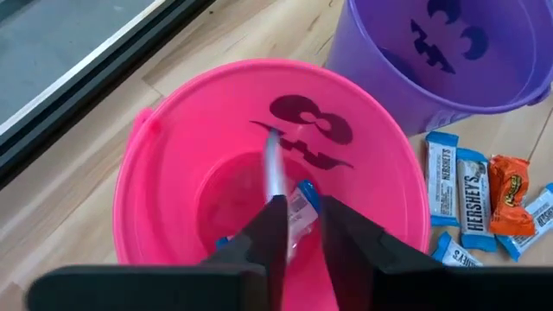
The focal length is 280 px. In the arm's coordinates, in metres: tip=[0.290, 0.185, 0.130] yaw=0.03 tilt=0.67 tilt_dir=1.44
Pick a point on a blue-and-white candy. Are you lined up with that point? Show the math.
Blue-and-white candy: pixel (305, 197)
Spot straight below the gripper: (271, 228)
Error right in the picture: about 0.027 m
Error up in the picture: about 0.024 m
Picture right, in the arm's axes = (cos(yaw), sin(yaw)) = (cos(0.03), sin(0.03)) = (1.000, 0.030)
Picture up, in the arm's axes = (-sin(yaw), cos(yaw)) = (-0.030, 1.000)
Move = error right * picture right + error up * picture up = 0.027 * (1.000, 0.030) + 0.024 * (-0.030, 1.000) = (0.026, 0.025) m
New position = tip + move = (0.290, 0.185) + (0.026, 0.025) = (0.316, 0.210) m
Length of the move = sqrt(0.026^2 + 0.025^2) = 0.036 m
Lined up (within 0.02 m)? 0.036 >= 0.02, so no
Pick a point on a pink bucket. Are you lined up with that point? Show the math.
Pink bucket: pixel (173, 130)
Spot straight below the gripper: (271, 228)
Error right in the picture: about -0.062 m
Error up in the picture: about 0.043 m
Picture right, in the arm's axes = (cos(yaw), sin(yaw)) = (cos(0.03), sin(0.03)) = (1.000, 0.030)
Picture up, in the arm's axes = (-sin(yaw), cos(yaw)) = (-0.030, 1.000)
Move = error right * picture right + error up * picture up = -0.062 * (1.000, 0.030) + 0.043 * (-0.030, 1.000) = (-0.063, 0.041) m
New position = tip + move = (0.290, 0.185) + (-0.063, 0.041) = (0.227, 0.226) m
Length of the move = sqrt((-0.063)^2 + 0.041^2) = 0.075 m
Lined up (within 0.02 m)? 0.075 >= 0.02, so no
